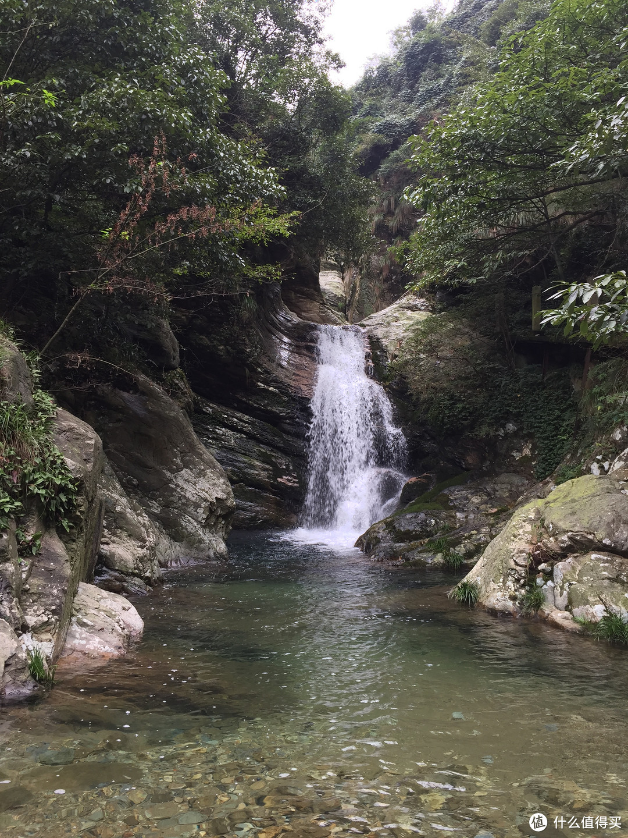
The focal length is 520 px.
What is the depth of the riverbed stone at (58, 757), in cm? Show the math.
Edges: (37, 756), (74, 756)
Real size ~ 21.9 cm
Size in pixels = 74 - 37 = 37 px
Distance = focal length * real size / size in pixels = 520 * 21.9 / 37 = 307.8 cm
